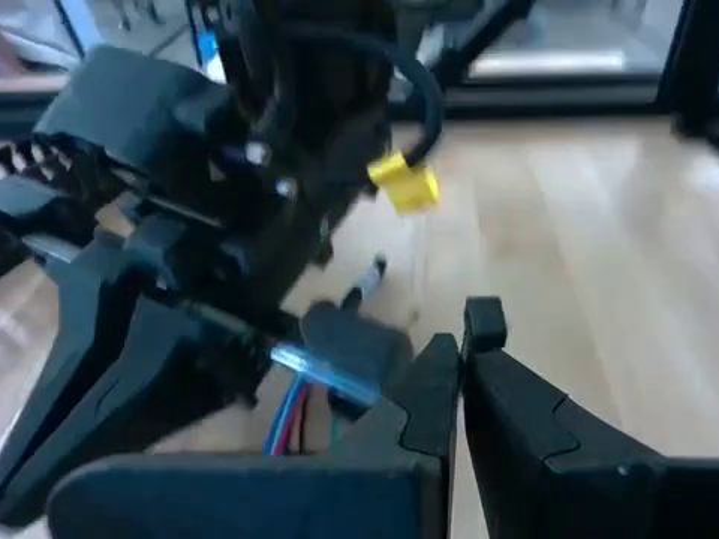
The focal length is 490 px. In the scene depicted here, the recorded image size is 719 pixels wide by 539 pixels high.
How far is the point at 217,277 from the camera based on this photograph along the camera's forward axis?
181 millimetres

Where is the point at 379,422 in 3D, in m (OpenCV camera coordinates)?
(0.003, 0.021, 0.066)

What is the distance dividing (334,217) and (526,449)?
0.167 m

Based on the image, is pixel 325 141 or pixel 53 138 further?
pixel 325 141

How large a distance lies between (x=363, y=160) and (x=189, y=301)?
0.098 m

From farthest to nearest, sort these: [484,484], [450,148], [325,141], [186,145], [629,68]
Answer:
[629,68]
[450,148]
[325,141]
[186,145]
[484,484]

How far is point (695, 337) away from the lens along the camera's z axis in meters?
0.216

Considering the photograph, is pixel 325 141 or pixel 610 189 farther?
pixel 610 189

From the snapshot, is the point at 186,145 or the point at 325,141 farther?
the point at 325,141

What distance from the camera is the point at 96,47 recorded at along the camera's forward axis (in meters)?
0.151

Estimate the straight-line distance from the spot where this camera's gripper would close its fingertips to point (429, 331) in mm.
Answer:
134

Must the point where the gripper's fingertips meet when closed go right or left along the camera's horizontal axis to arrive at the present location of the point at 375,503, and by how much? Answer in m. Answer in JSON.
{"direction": "left", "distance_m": 0.020}

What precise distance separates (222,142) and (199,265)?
0.052 m

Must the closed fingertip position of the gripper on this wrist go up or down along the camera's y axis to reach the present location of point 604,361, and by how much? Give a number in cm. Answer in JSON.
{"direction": "down", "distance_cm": 2.3}

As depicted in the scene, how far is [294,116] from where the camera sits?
17.0cm

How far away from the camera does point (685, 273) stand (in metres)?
0.249

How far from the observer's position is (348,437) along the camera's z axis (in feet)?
0.206

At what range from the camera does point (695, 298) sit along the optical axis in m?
0.234

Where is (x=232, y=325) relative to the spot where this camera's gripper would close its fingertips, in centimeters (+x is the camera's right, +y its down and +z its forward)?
(-6.3, -0.1, 5.9)

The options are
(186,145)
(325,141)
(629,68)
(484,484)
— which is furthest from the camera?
(629,68)

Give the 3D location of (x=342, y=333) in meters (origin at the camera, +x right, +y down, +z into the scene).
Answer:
(-0.005, 0.019, 0.146)

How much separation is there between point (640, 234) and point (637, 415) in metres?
0.131

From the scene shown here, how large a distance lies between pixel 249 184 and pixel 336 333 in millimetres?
57

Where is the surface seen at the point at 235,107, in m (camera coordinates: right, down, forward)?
(-0.034, -0.046, 0.141)

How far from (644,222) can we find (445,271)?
0.133 meters

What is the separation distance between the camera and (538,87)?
415 millimetres

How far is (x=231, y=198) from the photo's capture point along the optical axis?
0.162 m
